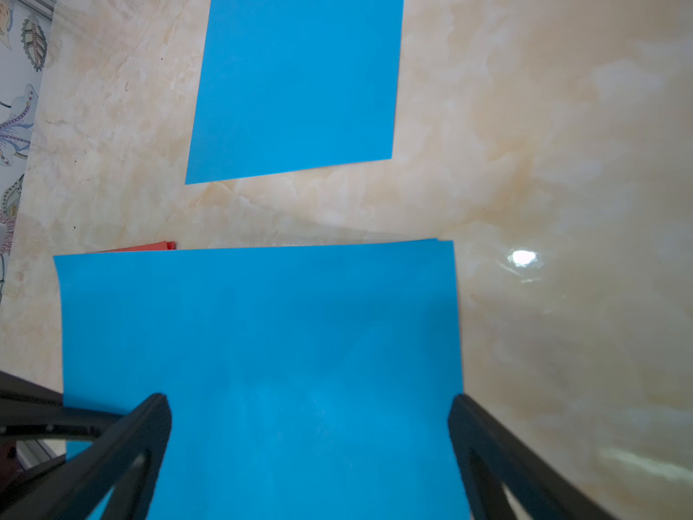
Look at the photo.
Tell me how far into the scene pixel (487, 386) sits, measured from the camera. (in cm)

It's roughly 13.2 cm from the lens.

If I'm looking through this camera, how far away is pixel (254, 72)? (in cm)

Around 22.1 cm.

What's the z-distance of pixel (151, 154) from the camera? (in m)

0.279 m.

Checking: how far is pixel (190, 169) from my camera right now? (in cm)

Looks like 24.5 cm.

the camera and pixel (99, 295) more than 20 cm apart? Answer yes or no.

No

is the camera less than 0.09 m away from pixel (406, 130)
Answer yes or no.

No

